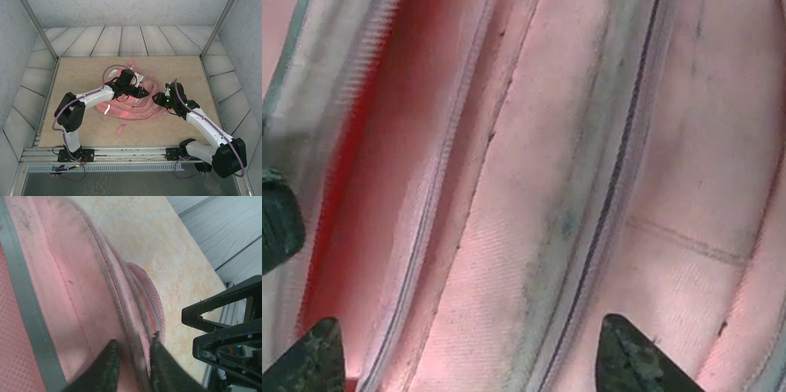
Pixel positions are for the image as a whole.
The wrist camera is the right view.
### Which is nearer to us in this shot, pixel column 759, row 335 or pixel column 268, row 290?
Pixel column 268, row 290

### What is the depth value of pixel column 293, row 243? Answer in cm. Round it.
Roughly 12 centimetres

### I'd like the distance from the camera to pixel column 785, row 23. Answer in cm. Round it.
Roughly 16 centimetres

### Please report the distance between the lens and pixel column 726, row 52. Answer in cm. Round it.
Roughly 16 centimetres

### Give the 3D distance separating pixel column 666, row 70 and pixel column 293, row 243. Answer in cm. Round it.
Roughly 12 centimetres

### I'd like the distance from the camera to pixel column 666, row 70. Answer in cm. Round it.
Roughly 18 centimetres

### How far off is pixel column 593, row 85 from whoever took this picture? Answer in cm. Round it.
Roughly 17 centimetres

